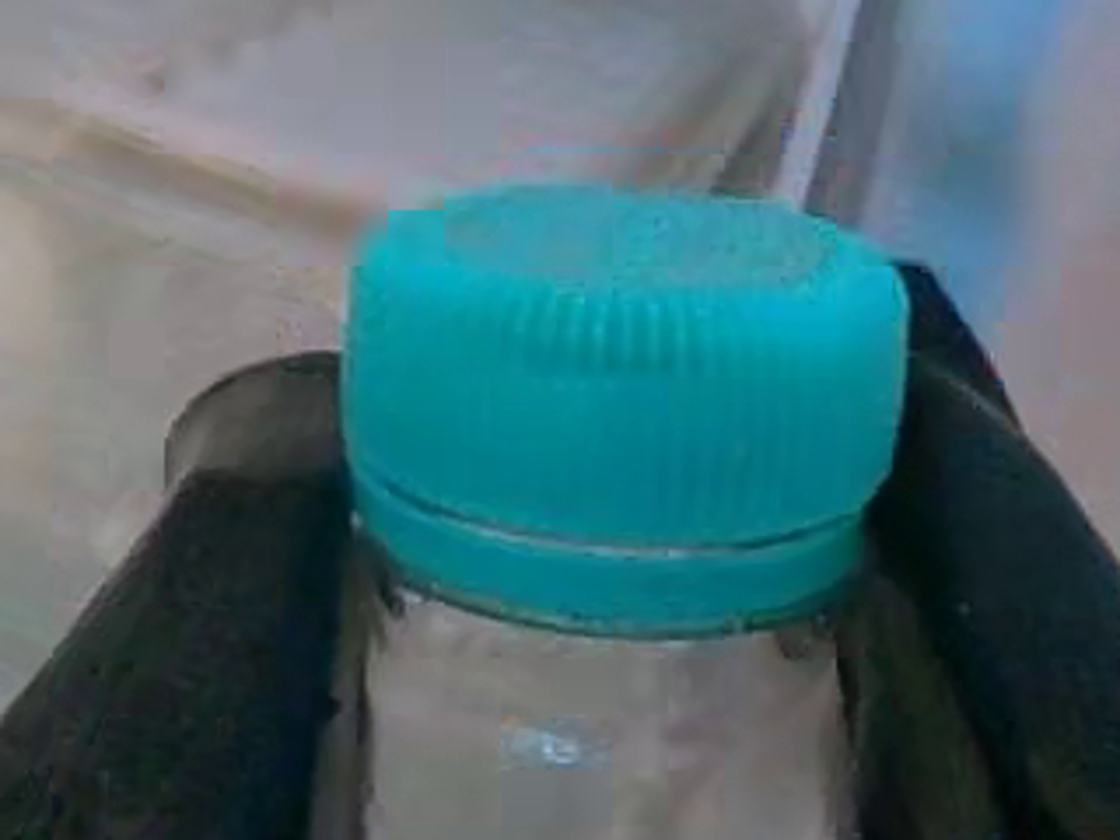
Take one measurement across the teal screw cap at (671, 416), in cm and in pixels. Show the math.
True size ≈ 2.9 cm
Opposite edges: (346, 391), (897, 435)
Apparent size = √((897 − 346)² + (435 − 391)²) = 553 px
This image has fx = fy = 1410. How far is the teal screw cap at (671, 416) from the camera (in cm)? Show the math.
Depth = focal length × true size / apparent size = 1410 × 2.9 / 553 = 7.4 cm
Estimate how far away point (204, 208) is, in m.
0.331
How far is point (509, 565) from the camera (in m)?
0.070
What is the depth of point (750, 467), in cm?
6.8
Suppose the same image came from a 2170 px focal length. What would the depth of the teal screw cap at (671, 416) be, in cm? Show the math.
Depth = focal length × true size / apparent size = 2170 × 2.9 / 553 = 11.4 cm
